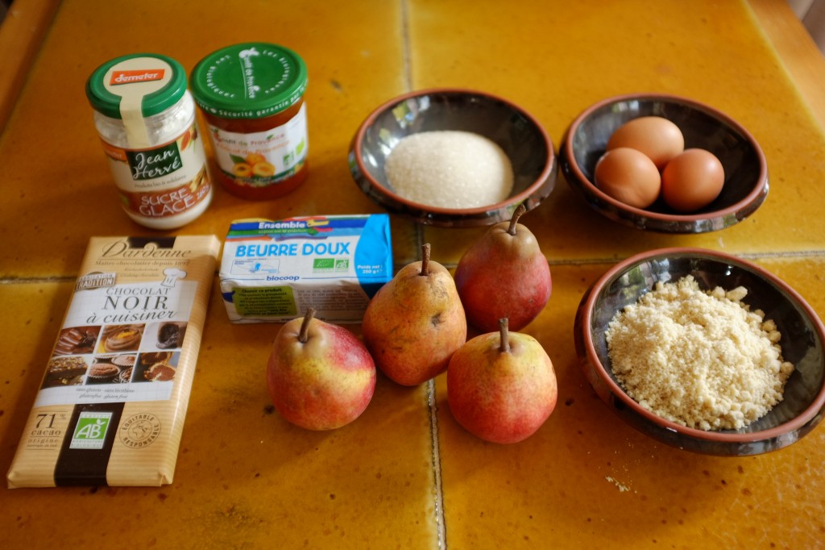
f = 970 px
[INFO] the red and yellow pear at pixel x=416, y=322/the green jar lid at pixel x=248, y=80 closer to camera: the red and yellow pear
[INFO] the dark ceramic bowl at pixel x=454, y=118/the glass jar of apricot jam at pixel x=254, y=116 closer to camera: the glass jar of apricot jam
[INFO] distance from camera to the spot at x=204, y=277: 626 mm
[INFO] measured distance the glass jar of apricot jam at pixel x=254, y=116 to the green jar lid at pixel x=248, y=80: 31 mm
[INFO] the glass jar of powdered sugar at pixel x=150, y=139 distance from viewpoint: 604 mm
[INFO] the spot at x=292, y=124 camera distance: 649 mm
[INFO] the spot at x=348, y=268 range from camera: 596 mm
